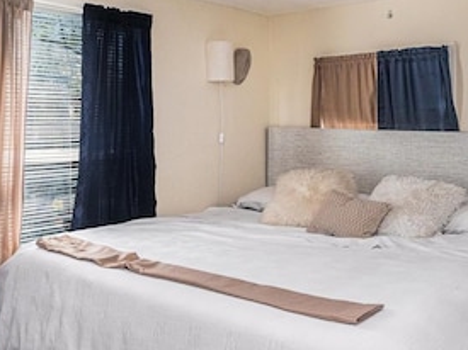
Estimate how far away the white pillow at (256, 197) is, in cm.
409.0
